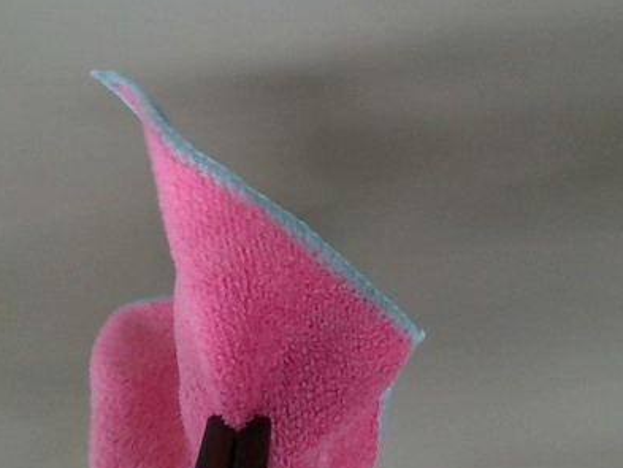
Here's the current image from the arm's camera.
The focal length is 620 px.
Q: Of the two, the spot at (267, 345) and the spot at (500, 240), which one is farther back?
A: The more distant is the spot at (500, 240).
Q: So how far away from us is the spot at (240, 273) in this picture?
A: About 15.8 centimetres from the camera.
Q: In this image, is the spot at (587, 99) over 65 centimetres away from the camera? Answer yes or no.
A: no
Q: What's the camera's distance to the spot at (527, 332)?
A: It's roughly 57.3 centimetres from the lens.
